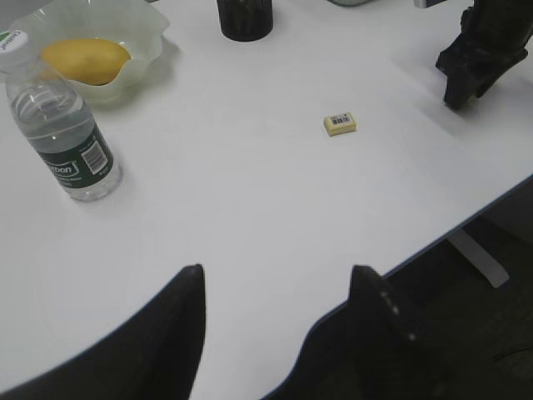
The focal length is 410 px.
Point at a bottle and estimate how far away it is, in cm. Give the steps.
Pixel: (52, 116)
Endpoints: (24, 134), (79, 95)
Size in the image = sqrt((79 - 24)**2 + (134 - 95)**2) = 67 px
Physical size ~ 5.5 cm
Distance from the camera = focal length * physical size / size in the image = 410 * 5.5 / 67 = 33.7 cm
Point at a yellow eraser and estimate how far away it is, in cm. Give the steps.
Pixel: (339, 124)
Endpoints: (325, 127), (354, 121)
Size in the image = sqrt((354 - 325)**2 + (127 - 121)**2) = 30 px
Physical size ~ 3.3 cm
Distance from the camera = focal length * physical size / size in the image = 410 * 3.3 / 30 = 45.1 cm
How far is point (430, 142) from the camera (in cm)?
46.0
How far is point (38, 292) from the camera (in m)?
0.369
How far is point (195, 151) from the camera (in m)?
0.467
